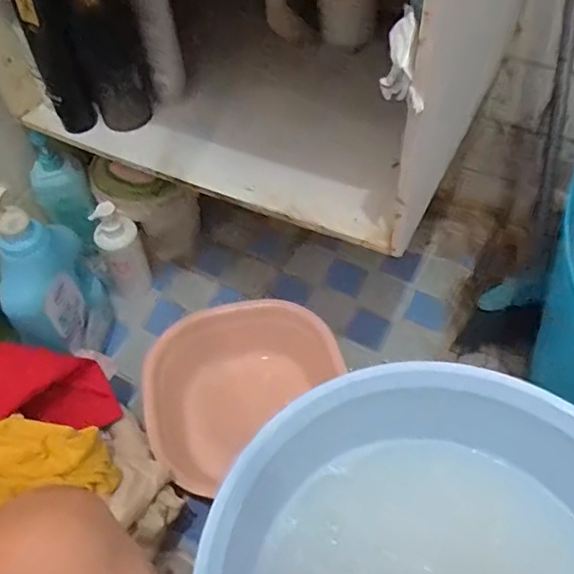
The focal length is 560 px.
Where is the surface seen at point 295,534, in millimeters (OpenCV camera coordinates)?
(8, 237, 543)

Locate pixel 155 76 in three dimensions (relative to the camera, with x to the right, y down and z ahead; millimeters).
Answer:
(-175, -280, 725)

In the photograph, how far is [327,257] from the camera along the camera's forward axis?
0.999 meters

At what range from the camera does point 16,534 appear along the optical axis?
331mm

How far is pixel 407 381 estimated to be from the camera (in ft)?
1.786

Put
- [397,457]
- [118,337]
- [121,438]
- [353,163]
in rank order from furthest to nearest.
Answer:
[118,337]
[353,163]
[121,438]
[397,457]

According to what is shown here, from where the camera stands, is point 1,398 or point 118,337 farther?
point 118,337

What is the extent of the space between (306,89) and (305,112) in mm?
32

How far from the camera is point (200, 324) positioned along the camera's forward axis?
0.821 meters

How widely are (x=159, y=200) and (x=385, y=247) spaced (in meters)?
0.456

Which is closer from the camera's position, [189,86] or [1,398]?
[1,398]

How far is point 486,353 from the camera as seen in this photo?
0.944 meters

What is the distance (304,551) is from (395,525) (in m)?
0.093

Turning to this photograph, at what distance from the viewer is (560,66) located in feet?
2.318

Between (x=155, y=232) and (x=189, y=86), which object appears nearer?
(x=189, y=86)

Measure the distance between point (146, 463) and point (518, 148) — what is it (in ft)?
2.585

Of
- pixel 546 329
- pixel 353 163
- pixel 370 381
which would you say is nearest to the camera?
pixel 370 381

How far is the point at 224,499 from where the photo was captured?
472 mm

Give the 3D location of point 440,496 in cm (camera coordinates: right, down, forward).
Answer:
(15.3, 20.9, 57.0)

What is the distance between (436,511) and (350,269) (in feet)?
1.688

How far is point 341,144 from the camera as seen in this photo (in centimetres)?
84.0

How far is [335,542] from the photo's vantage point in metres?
0.542

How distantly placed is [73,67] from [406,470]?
2.076 ft
